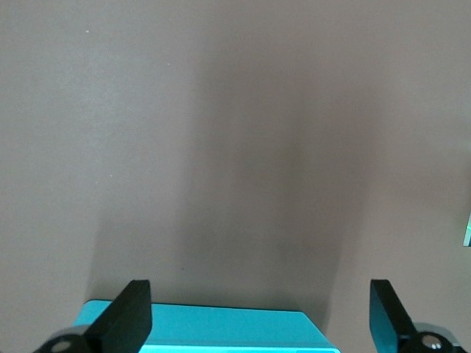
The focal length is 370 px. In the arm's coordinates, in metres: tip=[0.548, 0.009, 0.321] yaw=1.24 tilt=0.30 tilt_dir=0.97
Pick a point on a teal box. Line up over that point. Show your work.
Teal box: pixel (203, 339)
Going straight down, the gripper lands at: (202, 155)
Error right in the image ≈ -0.018 m
Error up in the image ≈ -0.201 m
Image right, in the arm's axes = (cos(yaw), sin(yaw)) = (cos(1.24), sin(1.24)) = (0.325, 0.946)
Image up, in the arm's axes = (-sin(yaw), cos(yaw)) = (-0.946, 0.325)
Move = error right * image right + error up * image up = -0.018 * (0.325, 0.946) + (-0.201) * (-0.946, 0.325) = (0.184, -0.082) m
New position = tip + move = (0.548, 0.009) + (0.184, -0.082) = (0.732, -0.073) m
Distance to move = sqrt(0.184^2 + (-0.082)^2) = 0.201 m
Lined up before moving (within 0.02 m)? 0.201 >= 0.02, so no
